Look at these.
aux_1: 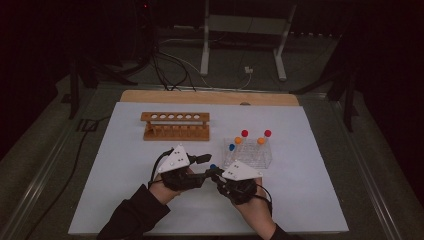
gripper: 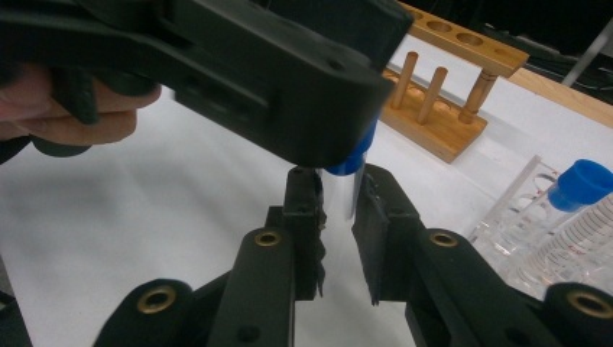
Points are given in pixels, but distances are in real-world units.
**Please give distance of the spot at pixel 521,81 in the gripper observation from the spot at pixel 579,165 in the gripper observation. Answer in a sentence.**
The estimated distance from the spot at pixel 579,165 in the gripper observation to the spot at pixel 521,81 in the gripper observation is 37.5 cm.

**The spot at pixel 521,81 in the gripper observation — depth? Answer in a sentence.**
Along the camera's viewing axis, the spot at pixel 521,81 in the gripper observation is 42.9 cm out.

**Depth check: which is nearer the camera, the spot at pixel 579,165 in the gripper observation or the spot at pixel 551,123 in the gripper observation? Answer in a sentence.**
The nearer to the camera, of the spot at pixel 579,165 in the gripper observation and the spot at pixel 551,123 in the gripper observation, is the spot at pixel 579,165 in the gripper observation.

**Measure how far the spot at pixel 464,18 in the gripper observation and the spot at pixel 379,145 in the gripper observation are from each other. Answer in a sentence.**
distance from the spot at pixel 464,18 in the gripper observation to the spot at pixel 379,145 in the gripper observation is roughly 152.6 cm

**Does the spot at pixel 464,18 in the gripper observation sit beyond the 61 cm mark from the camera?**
yes

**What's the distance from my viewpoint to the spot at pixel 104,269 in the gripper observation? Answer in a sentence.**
From the lens, the spot at pixel 104,269 in the gripper observation is about 20.2 cm away.

